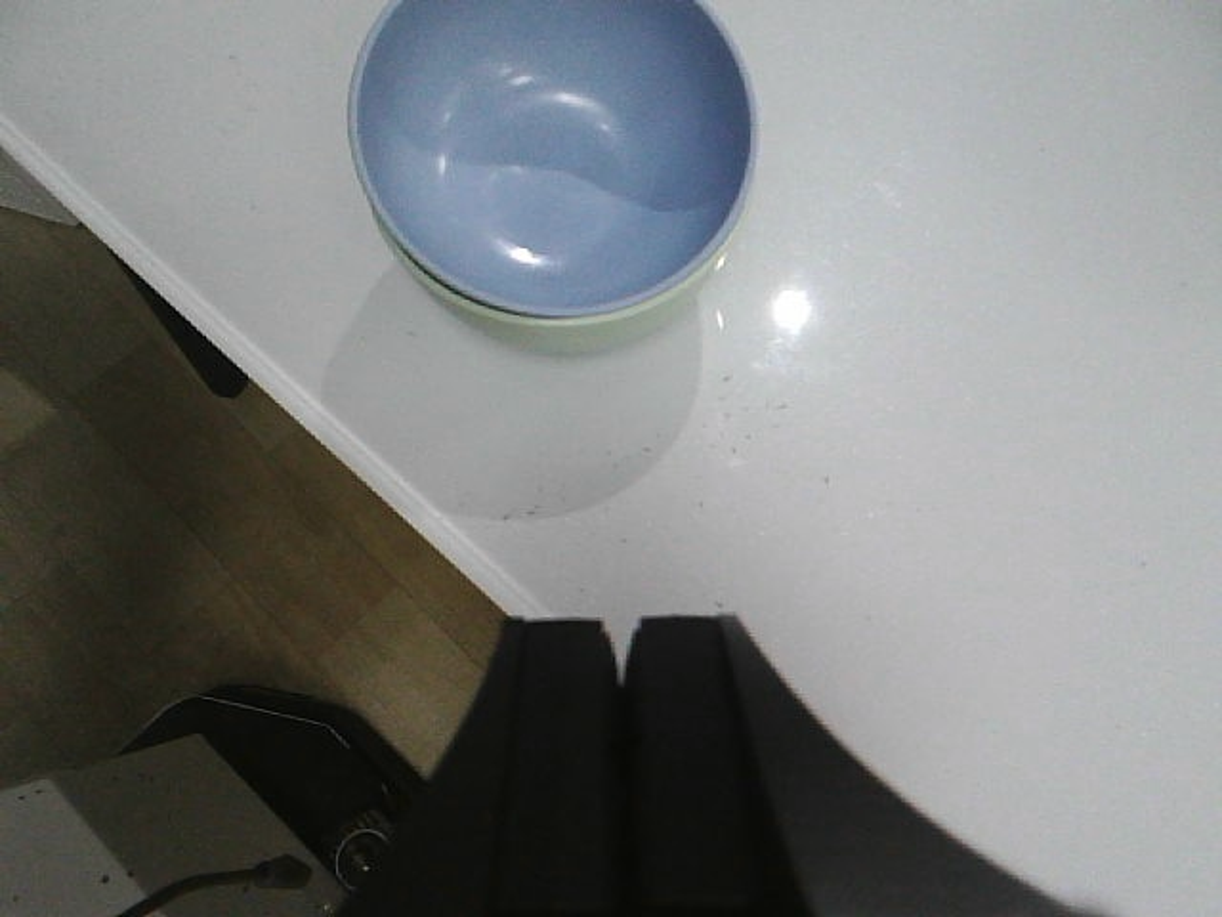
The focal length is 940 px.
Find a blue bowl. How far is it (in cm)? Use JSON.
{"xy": [554, 148], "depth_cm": 37.1}
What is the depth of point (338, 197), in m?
0.39
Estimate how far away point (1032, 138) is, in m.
0.41
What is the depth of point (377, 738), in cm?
100.4
